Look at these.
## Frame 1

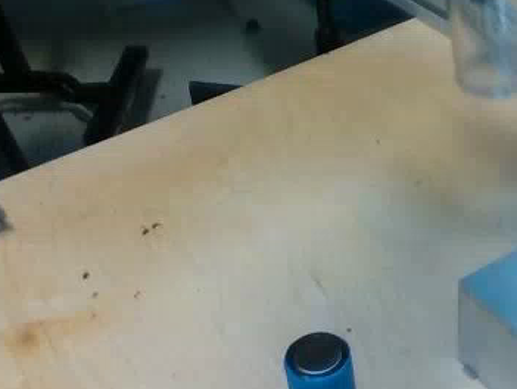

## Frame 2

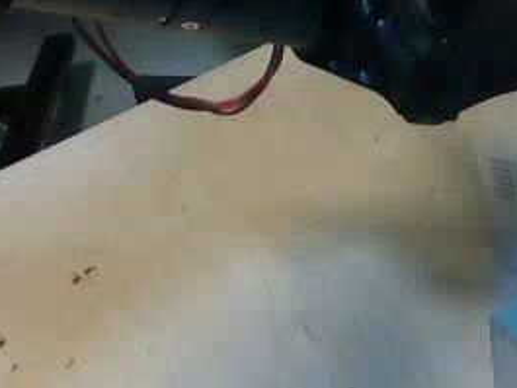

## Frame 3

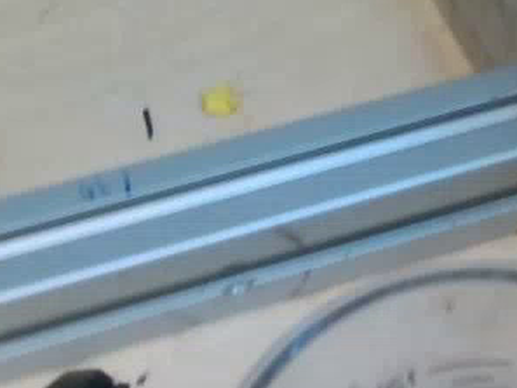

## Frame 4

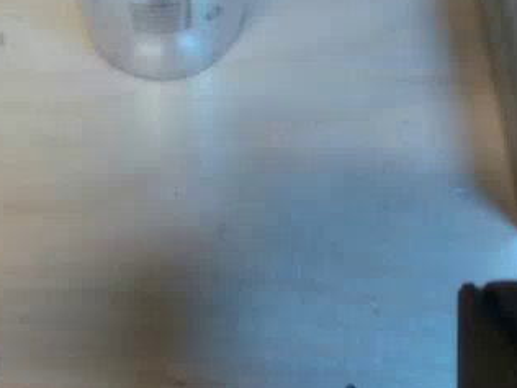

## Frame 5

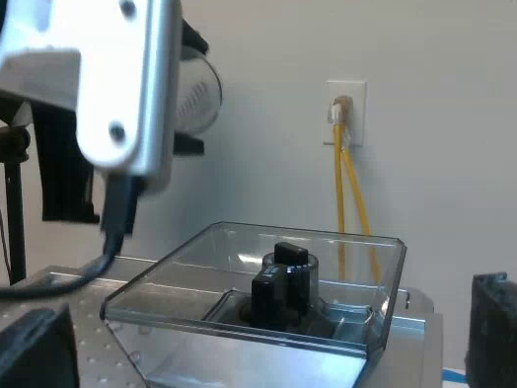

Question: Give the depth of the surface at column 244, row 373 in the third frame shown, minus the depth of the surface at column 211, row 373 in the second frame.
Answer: -8.4 inches

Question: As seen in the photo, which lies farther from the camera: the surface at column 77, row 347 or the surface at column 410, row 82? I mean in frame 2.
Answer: the surface at column 77, row 347

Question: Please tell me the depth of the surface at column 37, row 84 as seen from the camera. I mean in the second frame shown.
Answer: 74.5 inches

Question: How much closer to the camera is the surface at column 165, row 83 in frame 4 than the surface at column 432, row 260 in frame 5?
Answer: 35.2 inches

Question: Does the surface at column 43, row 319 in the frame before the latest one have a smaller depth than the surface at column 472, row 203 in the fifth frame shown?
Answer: yes

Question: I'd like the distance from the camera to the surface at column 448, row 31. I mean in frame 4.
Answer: 10.2 inches

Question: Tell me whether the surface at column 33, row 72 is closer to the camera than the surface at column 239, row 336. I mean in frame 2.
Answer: no

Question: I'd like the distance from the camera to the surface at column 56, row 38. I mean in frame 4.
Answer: 9.9 inches

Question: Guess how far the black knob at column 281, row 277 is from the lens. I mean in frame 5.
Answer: 13.1 inches

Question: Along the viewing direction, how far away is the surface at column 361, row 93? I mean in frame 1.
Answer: 23.6 inches

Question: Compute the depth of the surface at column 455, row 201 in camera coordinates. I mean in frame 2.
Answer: 20.0 inches

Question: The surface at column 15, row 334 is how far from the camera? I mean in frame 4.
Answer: 9.3 inches

